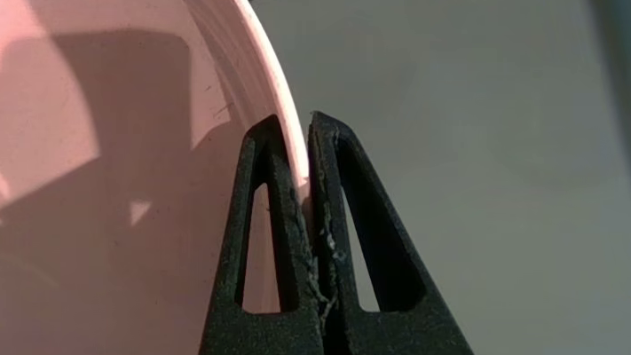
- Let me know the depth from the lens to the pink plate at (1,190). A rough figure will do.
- 18 cm.
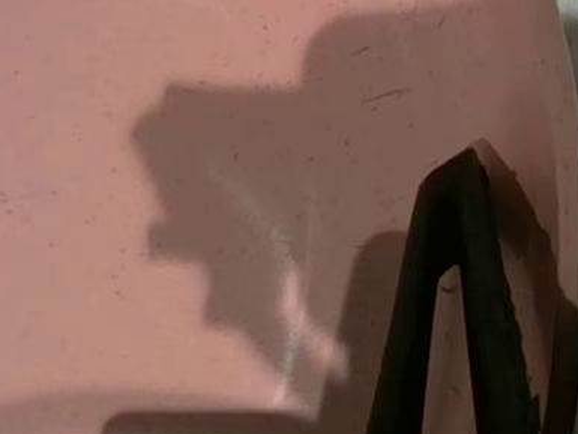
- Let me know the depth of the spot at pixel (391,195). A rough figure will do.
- 15 cm.
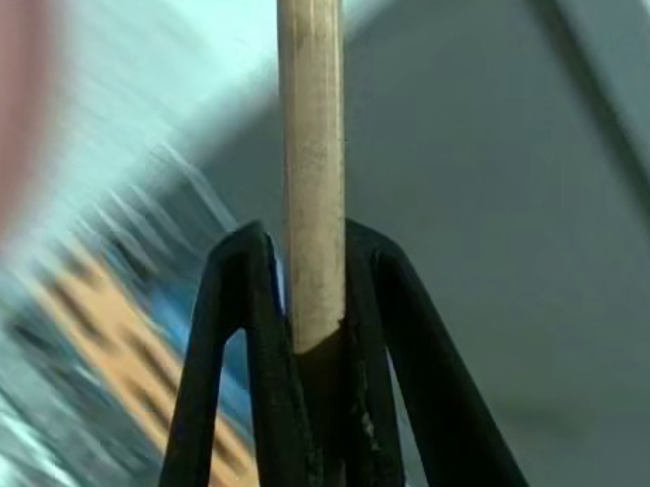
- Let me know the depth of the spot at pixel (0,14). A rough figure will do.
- 23 cm.
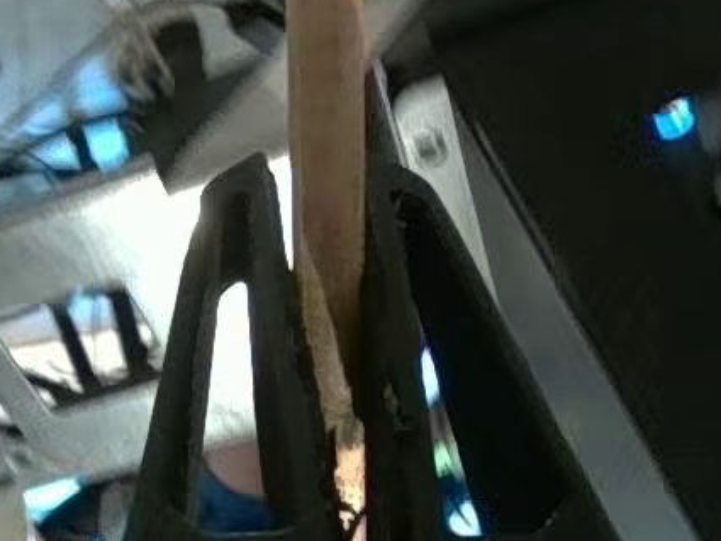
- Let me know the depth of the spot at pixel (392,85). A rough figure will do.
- 35 cm.
